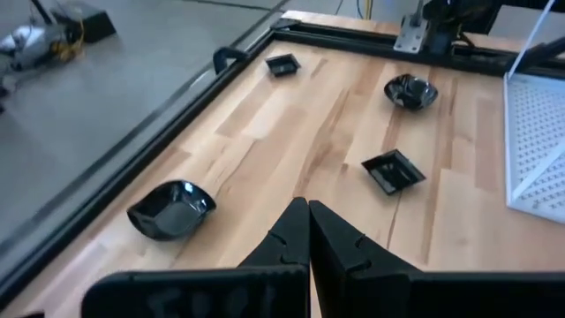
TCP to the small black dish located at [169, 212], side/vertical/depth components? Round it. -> left 0.16 m, then down 0.13 m, then forward 0.22 m
